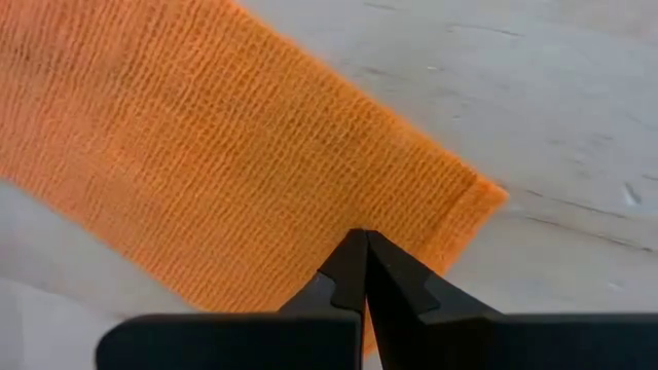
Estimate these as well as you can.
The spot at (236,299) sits 4.7 in from the camera.
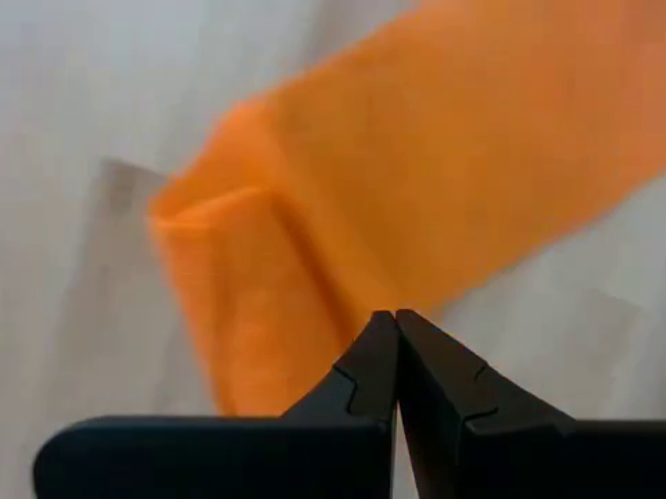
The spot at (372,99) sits 6.4 in from the camera.
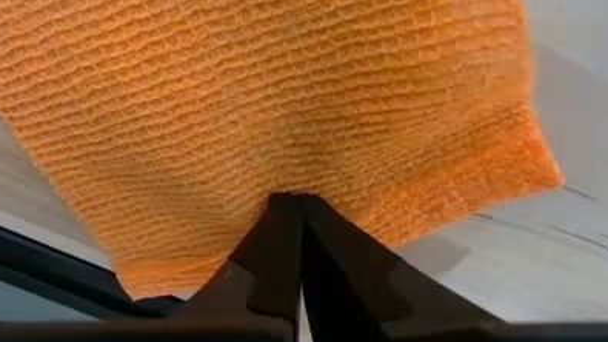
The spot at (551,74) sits 3.2 in from the camera.
